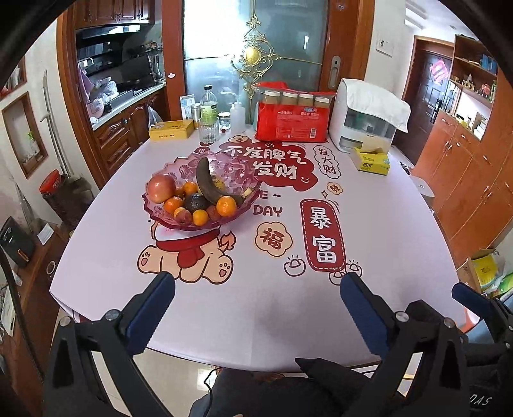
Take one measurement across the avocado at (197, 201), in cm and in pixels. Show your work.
Actual size: about 5.2 cm
Endpoints: (184, 205), (207, 199)
Size in the image = sqrt((207 - 184)^2 + (205 - 199)^2) = 24 px
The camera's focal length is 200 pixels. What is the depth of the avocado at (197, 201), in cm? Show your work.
Distance from the camera = focal length * actual size / size in the image = 200 * 5.2 / 24 = 43.3 cm
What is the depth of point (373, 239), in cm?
42.8
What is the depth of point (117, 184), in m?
0.531
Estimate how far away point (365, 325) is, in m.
0.075
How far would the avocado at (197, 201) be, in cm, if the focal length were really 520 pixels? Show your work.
Distance from the camera = focal length * actual size / size in the image = 520 * 5.2 / 24 = 112.7 cm
